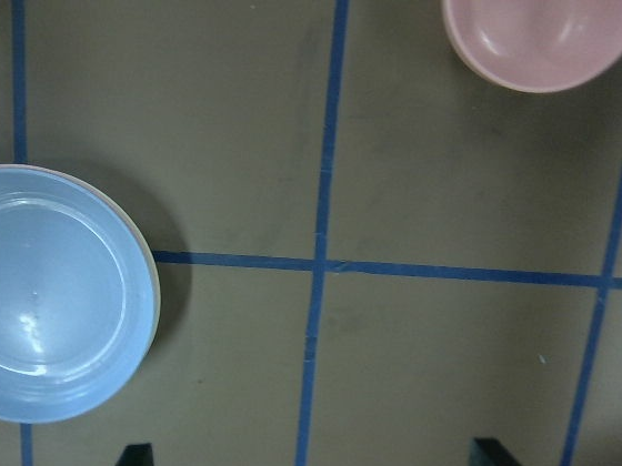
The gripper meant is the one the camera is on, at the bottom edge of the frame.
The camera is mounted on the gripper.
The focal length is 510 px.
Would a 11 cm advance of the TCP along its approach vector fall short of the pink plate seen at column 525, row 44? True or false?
true
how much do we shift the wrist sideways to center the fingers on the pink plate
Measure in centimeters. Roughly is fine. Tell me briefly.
Roughly 18 cm to the right for the pink plate.
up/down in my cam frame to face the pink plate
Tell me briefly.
Go up to aim at the pink plate.
